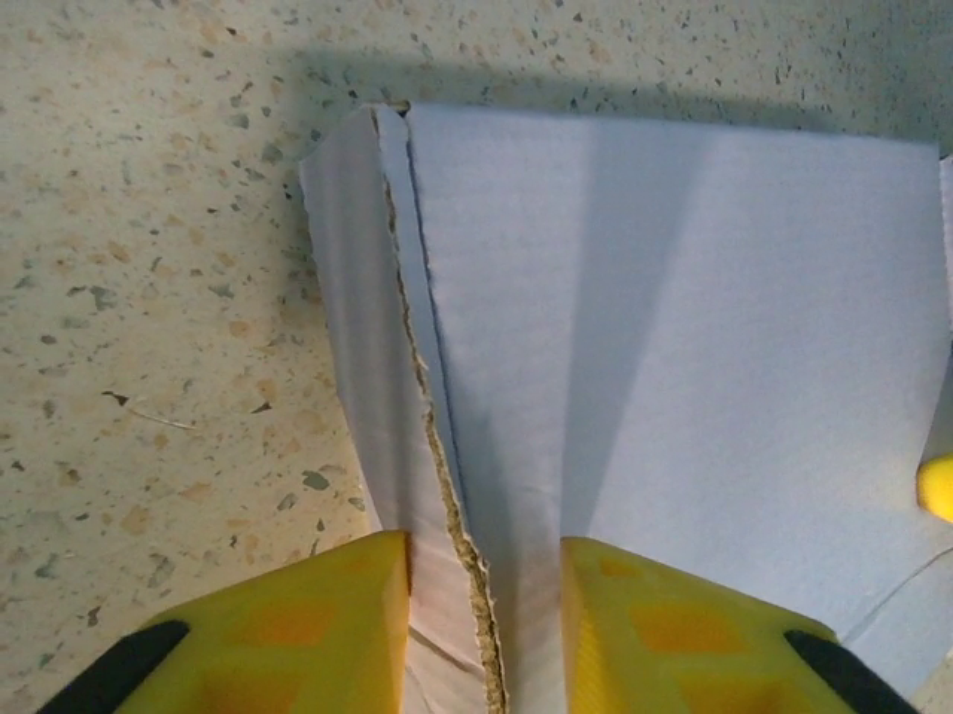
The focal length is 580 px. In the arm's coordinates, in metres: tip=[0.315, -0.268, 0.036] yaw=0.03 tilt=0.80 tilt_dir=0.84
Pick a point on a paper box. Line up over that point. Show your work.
Paper box: pixel (652, 338)
Going straight down, the gripper lands at: (484, 568)
Offset right in the picture ~ 0.037 m
Offset up in the picture ~ 0.039 m
Picture right, in the arm's axes = (cos(yaw), sin(yaw)) = (cos(0.03), sin(0.03)) = (1.000, 0.030)
Picture up, in the arm's axes = (-sin(yaw), cos(yaw)) = (-0.030, 1.000)
Move = offset right * picture right + offset up * picture up = 0.037 * (1.000, 0.030) + 0.039 * (-0.030, 1.000) = (0.036, 0.040) m
Goal = tip + move = (0.315, -0.268) + (0.036, 0.040) = (0.351, -0.228) m
Length of the move = sqrt(0.036**2 + 0.040**2) = 0.054 m
Already lined up (within 0.02 m)? 0.054 >= 0.02, so no
